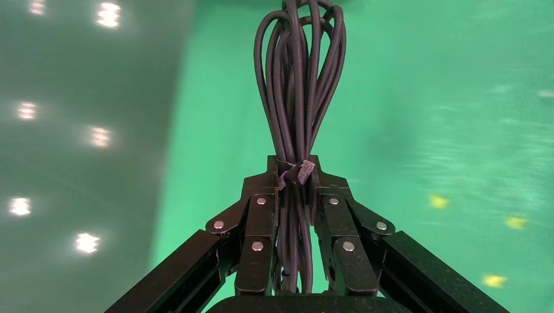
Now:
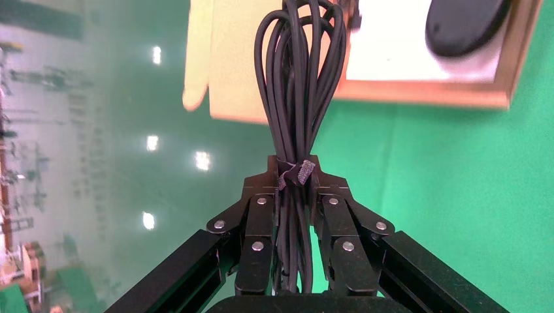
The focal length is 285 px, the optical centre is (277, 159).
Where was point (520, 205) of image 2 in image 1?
[363, 73]
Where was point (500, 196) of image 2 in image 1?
[349, 67]
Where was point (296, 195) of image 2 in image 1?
moved
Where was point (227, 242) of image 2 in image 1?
on the gripper
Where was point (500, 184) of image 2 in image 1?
[350, 56]
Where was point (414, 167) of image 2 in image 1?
hidden
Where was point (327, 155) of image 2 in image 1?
[209, 43]
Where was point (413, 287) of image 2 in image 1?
on the gripper
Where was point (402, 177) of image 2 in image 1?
hidden
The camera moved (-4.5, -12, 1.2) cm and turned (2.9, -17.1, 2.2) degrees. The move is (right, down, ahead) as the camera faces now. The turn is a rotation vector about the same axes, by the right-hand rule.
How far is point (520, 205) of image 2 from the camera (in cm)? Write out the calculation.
Match in image 1: (363, 73)
Lens distortion: small
Corrected for the turn = (363, 73) rotated by (-2.9, 17.1, -2.2) degrees = (462, 72)
Disparity in y = 72 − 205 = -133 px
Pixels from centre = 72 − 159 = -87 px
Depth = (focal length × move down − pixels from centre × move ahead) ÷ disparity = (285 × (-12) − (-87) × 1.2) ÷ (-133) = (-3420 − (-104.4)) ÷ (-133) = -3315.6 ÷ (-133) = 24.9 cm
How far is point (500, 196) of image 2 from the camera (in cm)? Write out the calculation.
Match in image 1: (349, 67)
Lens distortion: small
Corrected for the turn = (349, 67) rotated by (-2.9, 17.1, -2.2) degrees = (444, 67)
Disparity in y = 67 − 196 = -129 px
Pixels from centre = 67 − 159 = -92 px
Depth = (focal length × move down − pixels from centre × move ahead) ÷ disparity = (285 × (-12) − (-92) × 1.2) ÷ (-129) = (-3420 − (-110.4)) ÷ (-129) = -3309.6 ÷ (-129) = 25.7 cm
